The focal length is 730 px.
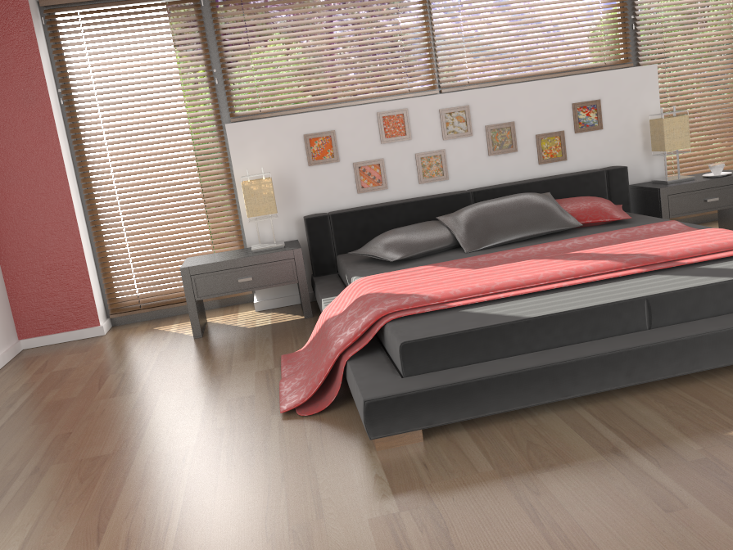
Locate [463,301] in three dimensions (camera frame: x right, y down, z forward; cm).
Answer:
(38, 10, 284)

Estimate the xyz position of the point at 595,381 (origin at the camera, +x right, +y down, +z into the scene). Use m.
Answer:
(0.78, 0.36, 2.45)

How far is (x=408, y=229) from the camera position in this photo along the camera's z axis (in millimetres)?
4133

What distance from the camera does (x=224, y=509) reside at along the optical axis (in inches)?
85.9

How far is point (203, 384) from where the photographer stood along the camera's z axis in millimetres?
3395

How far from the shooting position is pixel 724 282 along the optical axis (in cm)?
264

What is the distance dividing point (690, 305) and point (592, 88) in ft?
8.46

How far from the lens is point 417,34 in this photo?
15.9 feet

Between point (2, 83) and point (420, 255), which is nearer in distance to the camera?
point (420, 255)

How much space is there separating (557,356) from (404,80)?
2910 millimetres

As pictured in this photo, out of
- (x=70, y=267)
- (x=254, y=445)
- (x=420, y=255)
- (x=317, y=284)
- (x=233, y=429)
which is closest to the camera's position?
(x=254, y=445)

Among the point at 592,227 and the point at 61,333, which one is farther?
the point at 61,333

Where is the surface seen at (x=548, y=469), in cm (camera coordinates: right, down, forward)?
(53, 57, 211)

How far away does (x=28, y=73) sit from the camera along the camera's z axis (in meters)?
4.38

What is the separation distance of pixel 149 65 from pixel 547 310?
3.21 metres

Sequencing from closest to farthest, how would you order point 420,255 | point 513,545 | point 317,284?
point 513,545, point 420,255, point 317,284

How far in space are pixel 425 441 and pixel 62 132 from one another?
11.0 feet

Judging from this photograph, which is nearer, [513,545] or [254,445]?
[513,545]

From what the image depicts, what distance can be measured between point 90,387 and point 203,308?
1.06m

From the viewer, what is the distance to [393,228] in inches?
180

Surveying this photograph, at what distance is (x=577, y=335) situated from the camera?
2.58 metres

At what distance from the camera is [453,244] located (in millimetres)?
4072

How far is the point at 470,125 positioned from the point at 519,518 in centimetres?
326
